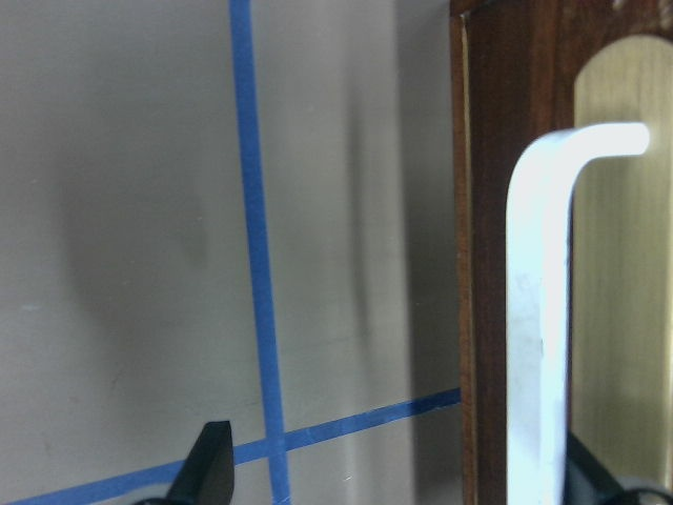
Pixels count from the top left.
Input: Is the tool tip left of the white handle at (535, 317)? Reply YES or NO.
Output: YES
